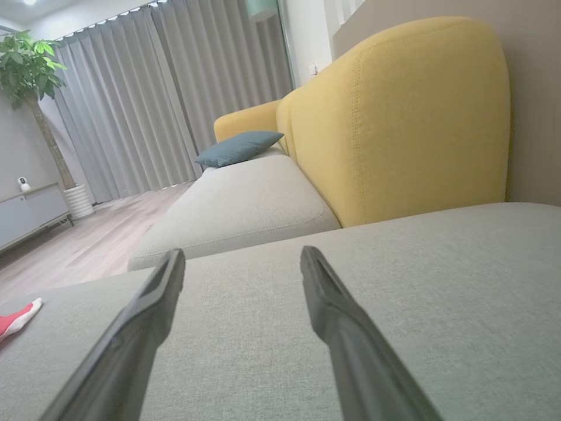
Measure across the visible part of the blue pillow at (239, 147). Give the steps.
Real size ≈ 52.2 cm
Edge pixels: (201, 164), (277, 132)
Apparent size = √((277 - 201)² + (164 - 132)²) = 82 px
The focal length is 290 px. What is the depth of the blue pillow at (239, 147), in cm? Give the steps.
Depth = focal length · real size / apparent size = 290 · 52.2 / 82 = 184.6 cm
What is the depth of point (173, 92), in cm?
353.8
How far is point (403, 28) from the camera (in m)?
0.503
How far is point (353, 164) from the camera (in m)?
0.577
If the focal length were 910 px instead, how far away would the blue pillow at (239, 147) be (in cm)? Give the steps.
Depth = focal length · real size / apparent size = 910 · 52.2 / 82 = 579.3 cm
